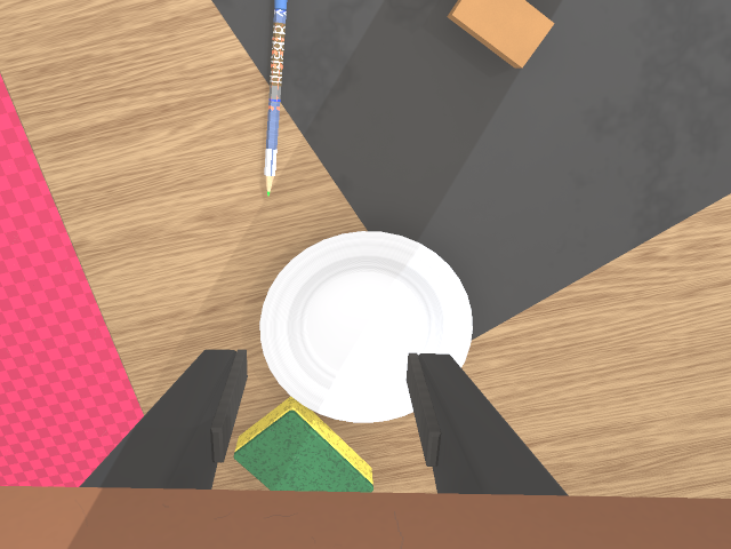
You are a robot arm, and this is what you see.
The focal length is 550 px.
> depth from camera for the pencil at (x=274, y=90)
around 0.378 meters
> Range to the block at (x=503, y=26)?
around 0.363 meters
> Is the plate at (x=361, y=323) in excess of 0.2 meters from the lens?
yes
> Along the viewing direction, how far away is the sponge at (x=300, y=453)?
around 0.461 meters
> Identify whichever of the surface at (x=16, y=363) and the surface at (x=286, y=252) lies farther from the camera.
the surface at (x=16, y=363)
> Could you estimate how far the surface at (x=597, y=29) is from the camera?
around 0.383 meters
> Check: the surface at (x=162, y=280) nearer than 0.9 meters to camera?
yes
